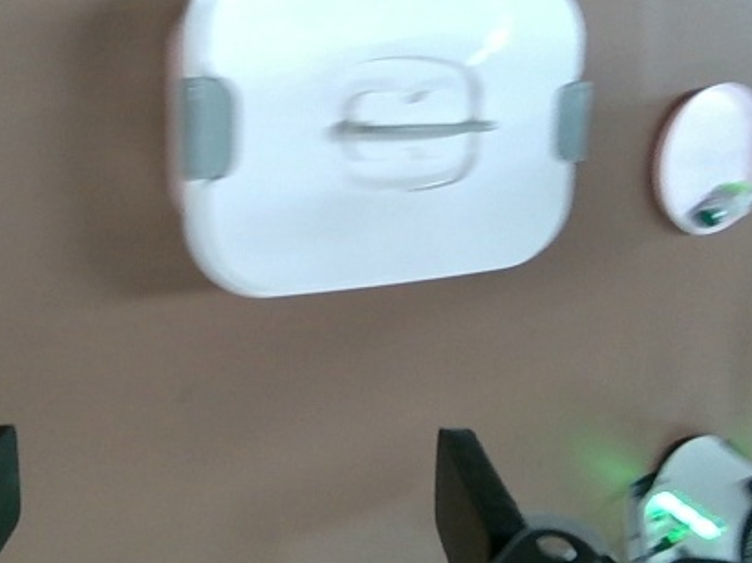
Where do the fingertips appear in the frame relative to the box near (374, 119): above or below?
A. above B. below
B
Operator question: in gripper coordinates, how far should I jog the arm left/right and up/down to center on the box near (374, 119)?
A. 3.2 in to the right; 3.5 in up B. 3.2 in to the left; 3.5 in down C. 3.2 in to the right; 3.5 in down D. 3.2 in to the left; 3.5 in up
A
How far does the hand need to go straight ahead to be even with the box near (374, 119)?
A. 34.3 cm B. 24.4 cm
A
